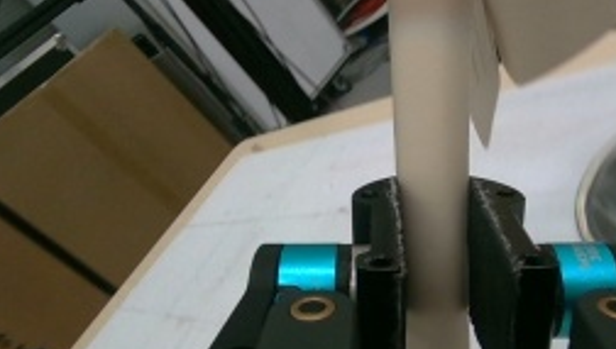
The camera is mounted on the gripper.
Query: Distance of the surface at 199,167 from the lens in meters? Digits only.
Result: 2.19
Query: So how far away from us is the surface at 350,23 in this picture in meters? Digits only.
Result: 2.89
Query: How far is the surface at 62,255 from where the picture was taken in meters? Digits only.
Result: 1.92
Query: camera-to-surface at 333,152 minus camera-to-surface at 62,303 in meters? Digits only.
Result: -1.33
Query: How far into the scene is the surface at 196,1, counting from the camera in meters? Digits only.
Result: 1.51
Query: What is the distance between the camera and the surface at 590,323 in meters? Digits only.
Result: 0.06
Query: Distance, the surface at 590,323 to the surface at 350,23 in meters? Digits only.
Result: 2.96
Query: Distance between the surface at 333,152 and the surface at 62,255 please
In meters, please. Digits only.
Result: 1.62
